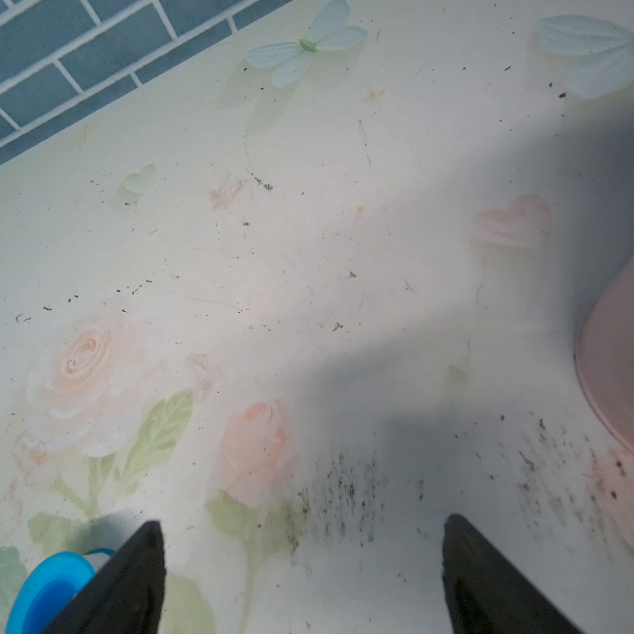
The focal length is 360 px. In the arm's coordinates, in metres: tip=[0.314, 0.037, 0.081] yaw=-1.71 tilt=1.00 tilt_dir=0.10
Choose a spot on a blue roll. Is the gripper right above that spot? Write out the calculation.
Blue roll: at (50, 593)
Going straight down, the gripper lands at: (352, 532)
Offset right in the picture ≈ -0.142 m
Offset up in the picture ≈ -0.025 m
Picture right, in the arm's axes = (cos(yaw), sin(yaw)) = (cos(-1.71), sin(-1.71)) = (-0.139, -0.990)
Picture up, in the arm's axes = (-sin(yaw), cos(yaw)) = (0.990, -0.139)
Move = offset right * picture right + offset up * picture up = -0.142 * (-0.139, -0.990) + (-0.025) * (0.990, -0.139) = (-0.005, 0.144) m
Target = tip + move = (0.314, 0.037) + (-0.005, 0.144) = (0.309, 0.181) m
Distance to move = sqrt((-0.005)^2 + 0.144^2) = 0.144 m
Lined up (within 0.02 m)? 0.144 >= 0.02, so no
